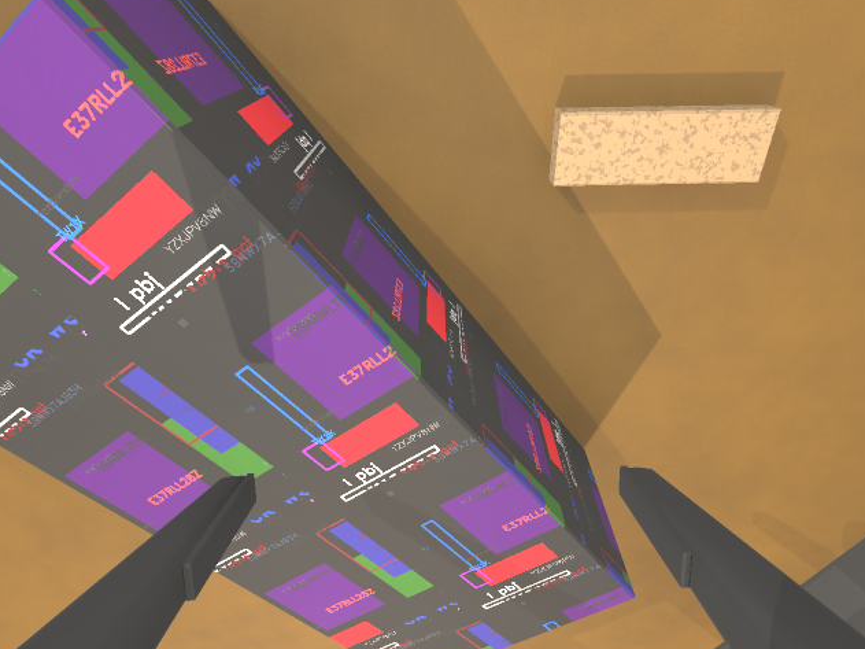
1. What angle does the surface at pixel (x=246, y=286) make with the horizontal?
0 deg
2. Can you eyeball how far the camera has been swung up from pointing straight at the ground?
33 deg
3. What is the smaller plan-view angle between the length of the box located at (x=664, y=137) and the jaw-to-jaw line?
1 deg
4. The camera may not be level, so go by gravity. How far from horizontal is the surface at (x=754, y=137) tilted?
0 deg
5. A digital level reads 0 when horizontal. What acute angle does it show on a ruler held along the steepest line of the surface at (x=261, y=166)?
90 deg
